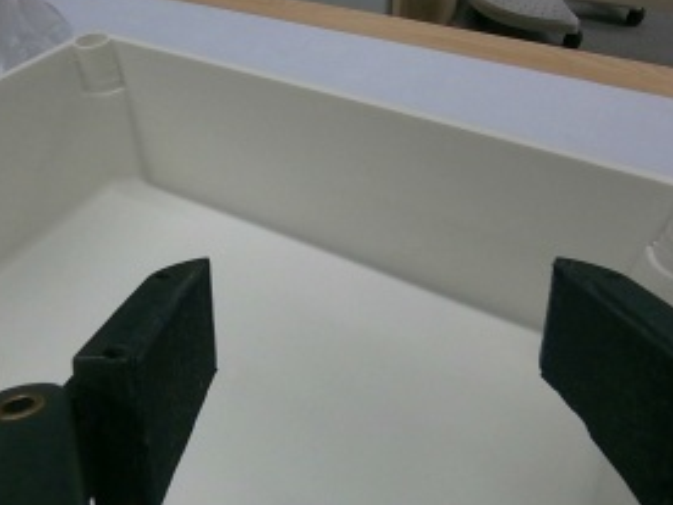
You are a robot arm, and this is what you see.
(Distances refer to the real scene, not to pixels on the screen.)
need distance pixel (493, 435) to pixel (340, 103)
Around 0.142 metres
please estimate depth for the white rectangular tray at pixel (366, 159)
Around 0.227 metres
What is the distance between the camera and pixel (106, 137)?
Around 0.284 metres
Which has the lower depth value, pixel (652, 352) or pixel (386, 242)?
Pixel (652, 352)
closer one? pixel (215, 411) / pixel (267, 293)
Pixel (215, 411)
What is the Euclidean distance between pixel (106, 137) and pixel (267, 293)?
Around 0.128 metres
